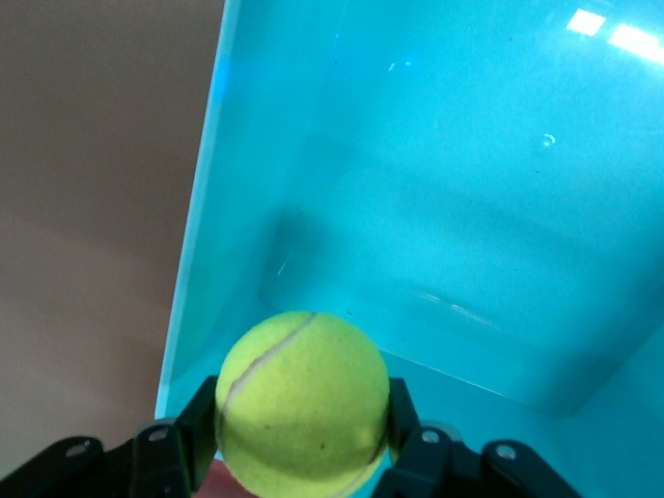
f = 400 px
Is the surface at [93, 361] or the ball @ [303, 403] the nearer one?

The ball @ [303, 403] is nearer.

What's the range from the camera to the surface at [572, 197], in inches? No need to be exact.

Estimated at 8 inches.

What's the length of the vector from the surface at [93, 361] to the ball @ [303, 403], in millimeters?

About 270 millimeters apart.

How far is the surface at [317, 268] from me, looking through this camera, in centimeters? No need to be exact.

Close to 24 centimeters.

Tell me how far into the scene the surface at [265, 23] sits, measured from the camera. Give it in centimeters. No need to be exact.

Roughly 11 centimeters from the viewpoint.

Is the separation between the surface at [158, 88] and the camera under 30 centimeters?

yes

